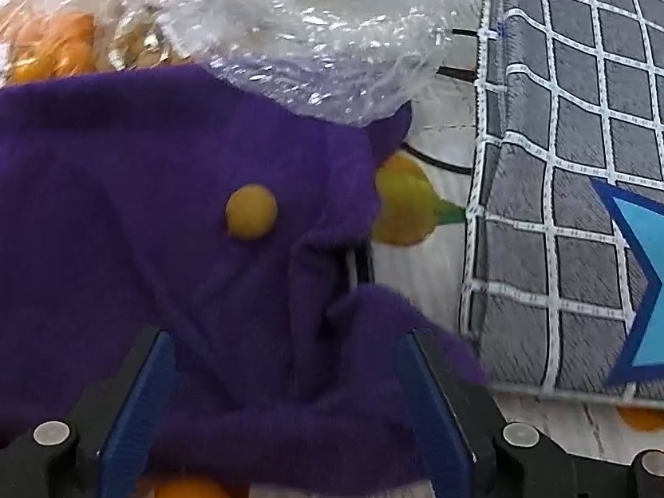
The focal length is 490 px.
To get the purple towel seen at x=92, y=190 out of the picture by the longest sideways route, do I slide it right or left?
right
If the photo were mistakenly rotated 180 degrees and then flipped top-to-bottom, which side of centre would the purple towel seen at x=92, y=190 be on, left or right?
right
